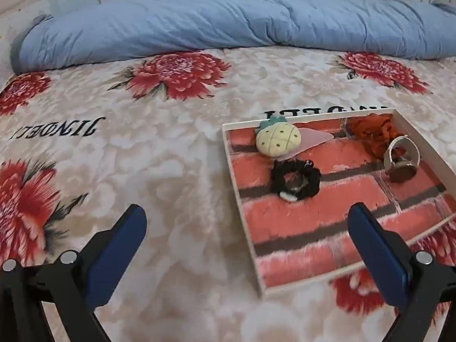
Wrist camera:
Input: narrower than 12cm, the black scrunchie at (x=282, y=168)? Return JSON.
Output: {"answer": true}
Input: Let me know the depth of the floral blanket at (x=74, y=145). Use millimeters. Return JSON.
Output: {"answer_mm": 360}
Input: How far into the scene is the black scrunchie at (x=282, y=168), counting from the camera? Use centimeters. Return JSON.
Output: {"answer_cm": 31.2}
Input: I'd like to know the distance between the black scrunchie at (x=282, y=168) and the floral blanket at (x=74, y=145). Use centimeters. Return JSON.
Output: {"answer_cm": 35.5}
